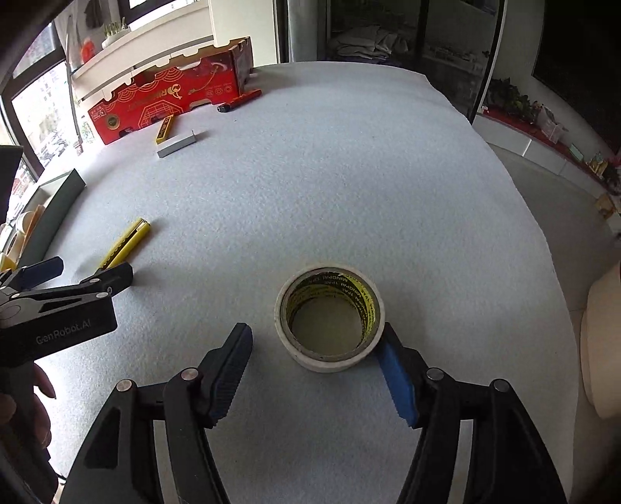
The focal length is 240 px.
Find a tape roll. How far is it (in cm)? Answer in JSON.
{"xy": [326, 282], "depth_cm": 11.8}
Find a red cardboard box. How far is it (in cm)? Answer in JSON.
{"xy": [214, 76], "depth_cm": 24.8}
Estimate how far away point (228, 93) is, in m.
0.281
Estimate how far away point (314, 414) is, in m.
0.103
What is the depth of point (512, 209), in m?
0.174
